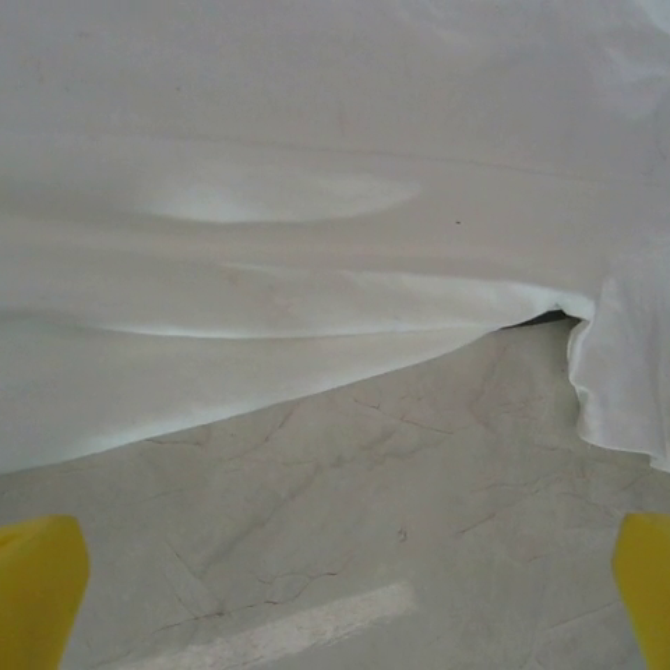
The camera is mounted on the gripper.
Relative to where the jaws point in the wrist view, the white fabric at pixel x=190, y=212 is 2 cm up.
The range from the camera to the white fabric at pixel x=190, y=212 is 23 cm.
To line the gripper up with the white fabric at pixel x=190, y=212, it needs to move 6 cm left.
